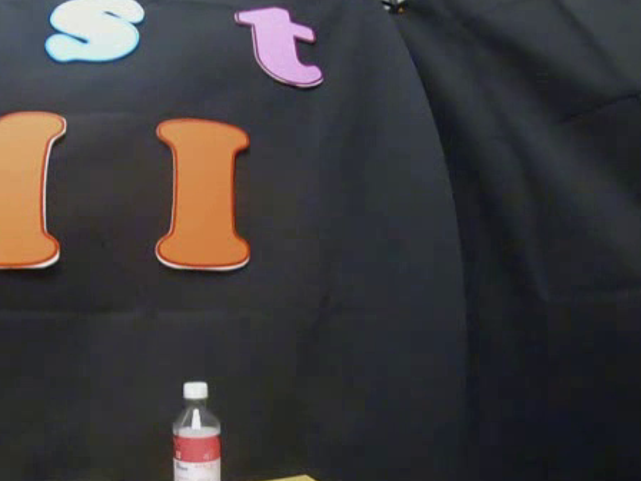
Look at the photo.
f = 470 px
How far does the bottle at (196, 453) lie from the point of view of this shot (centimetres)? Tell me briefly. The distance from the camera to the bottle at (196, 453) is 47.1 centimetres.
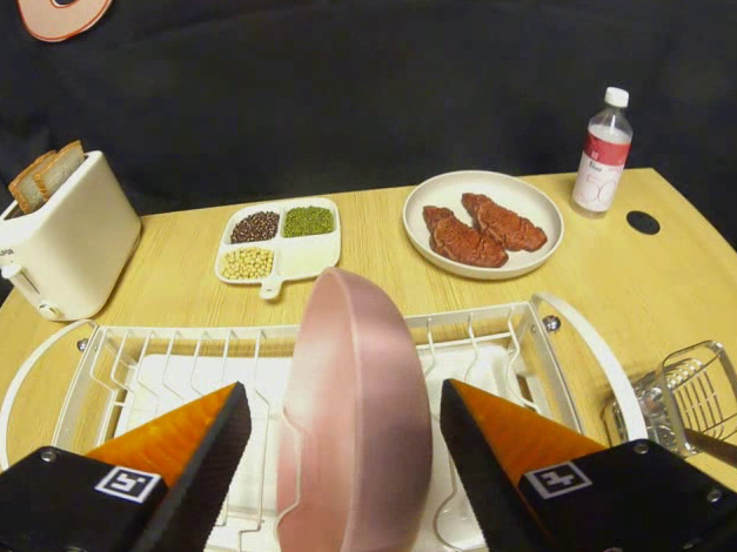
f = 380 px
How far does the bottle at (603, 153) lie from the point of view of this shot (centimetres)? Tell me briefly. The distance from the camera to the bottle at (603, 153) is 39.3 centimetres.
